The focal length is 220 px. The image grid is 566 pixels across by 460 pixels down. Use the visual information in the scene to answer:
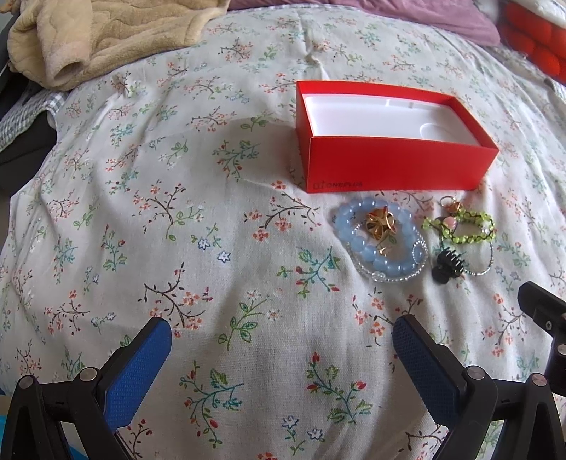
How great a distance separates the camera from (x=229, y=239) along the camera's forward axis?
0.19m

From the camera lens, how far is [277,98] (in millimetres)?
279

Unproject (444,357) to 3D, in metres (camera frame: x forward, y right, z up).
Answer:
(0.071, 0.056, -0.042)

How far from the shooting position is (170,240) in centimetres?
19.3

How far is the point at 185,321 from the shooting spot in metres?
0.16

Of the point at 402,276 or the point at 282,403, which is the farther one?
the point at 402,276

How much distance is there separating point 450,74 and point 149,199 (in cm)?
50.2

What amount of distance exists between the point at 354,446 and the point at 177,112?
1.244ft

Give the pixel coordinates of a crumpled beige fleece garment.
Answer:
(105, 38)

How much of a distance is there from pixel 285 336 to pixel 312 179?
0.387ft

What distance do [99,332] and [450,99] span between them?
40.8 centimetres

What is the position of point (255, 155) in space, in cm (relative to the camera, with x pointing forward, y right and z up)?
(22.8, -2.5, 7.5)

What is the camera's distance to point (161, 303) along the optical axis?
0.17 metres

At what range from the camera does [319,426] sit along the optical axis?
0.414ft

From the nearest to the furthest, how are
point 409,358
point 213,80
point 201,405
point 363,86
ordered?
1. point 409,358
2. point 201,405
3. point 363,86
4. point 213,80

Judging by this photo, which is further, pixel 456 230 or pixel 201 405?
pixel 456 230

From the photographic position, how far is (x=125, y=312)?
16.8 cm

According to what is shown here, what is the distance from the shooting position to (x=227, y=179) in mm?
220
